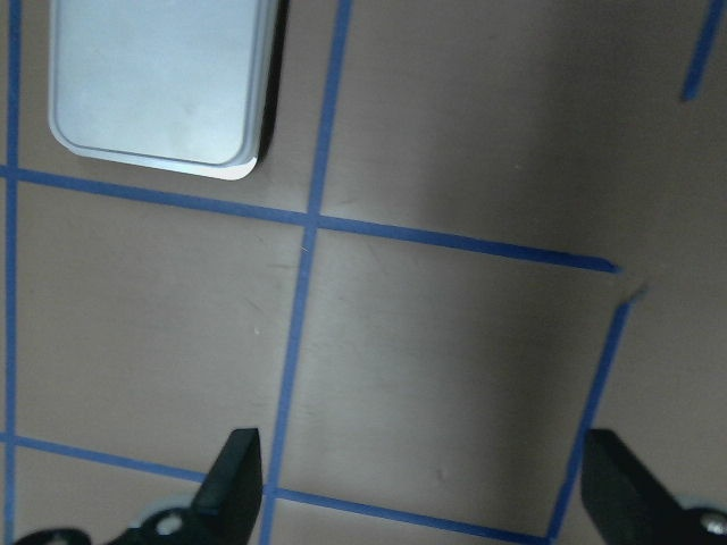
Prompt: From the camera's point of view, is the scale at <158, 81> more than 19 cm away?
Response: Yes.

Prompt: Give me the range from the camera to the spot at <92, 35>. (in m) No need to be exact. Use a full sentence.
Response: The spot at <92, 35> lies at roughly 0.40 m from the camera.

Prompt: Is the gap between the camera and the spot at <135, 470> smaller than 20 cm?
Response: No.

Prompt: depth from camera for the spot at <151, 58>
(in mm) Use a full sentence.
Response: From the lens, the spot at <151, 58> is about 401 mm away.

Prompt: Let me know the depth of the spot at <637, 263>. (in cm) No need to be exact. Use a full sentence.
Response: Looking through the camera, the spot at <637, 263> is about 42 cm away.

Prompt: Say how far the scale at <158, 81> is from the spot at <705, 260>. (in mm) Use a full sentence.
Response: The actual distance between the scale at <158, 81> and the spot at <705, 260> is close to 447 mm.

